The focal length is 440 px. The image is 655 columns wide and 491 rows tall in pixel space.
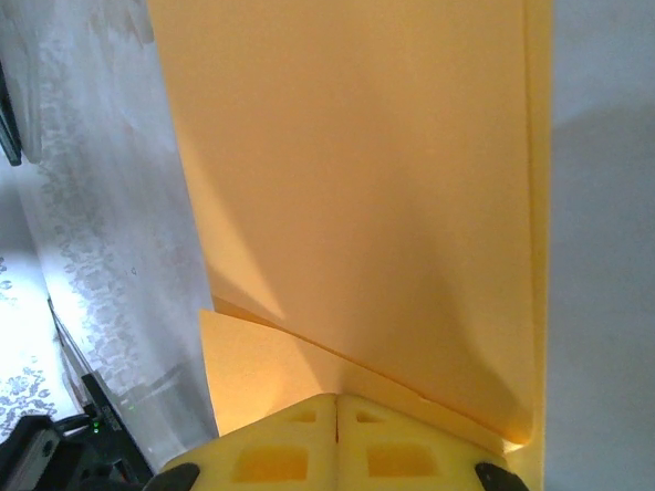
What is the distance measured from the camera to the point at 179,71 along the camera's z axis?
10.6cm

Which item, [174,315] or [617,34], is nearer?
[617,34]

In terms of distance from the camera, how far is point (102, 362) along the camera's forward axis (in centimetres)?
37.2

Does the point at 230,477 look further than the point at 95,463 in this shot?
No

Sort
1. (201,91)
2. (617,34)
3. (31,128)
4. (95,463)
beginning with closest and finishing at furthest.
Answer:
(617,34), (201,91), (95,463), (31,128)

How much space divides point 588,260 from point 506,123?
1.8 cm

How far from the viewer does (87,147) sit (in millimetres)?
208

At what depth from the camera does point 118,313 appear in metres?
0.26

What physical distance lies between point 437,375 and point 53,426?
18.6 cm

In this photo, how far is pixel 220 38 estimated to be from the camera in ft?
0.29

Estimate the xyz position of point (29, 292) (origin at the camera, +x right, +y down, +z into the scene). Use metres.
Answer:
(-0.418, 0.066, 0.609)

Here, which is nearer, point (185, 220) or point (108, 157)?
point (185, 220)

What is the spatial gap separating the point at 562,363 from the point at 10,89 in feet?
1.44

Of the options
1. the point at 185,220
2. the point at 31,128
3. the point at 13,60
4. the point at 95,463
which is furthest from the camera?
the point at 31,128

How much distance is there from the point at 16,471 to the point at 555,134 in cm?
20.9

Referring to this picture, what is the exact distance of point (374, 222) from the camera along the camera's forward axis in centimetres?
7.1

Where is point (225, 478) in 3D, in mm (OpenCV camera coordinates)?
(-14, 33, 60)

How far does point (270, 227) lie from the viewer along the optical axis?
0.09m

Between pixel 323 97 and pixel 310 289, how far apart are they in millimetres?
38

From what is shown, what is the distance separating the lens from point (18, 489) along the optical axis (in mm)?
160

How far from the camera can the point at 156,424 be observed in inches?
10.61

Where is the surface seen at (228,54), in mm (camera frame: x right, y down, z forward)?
(-20, -39, 90)
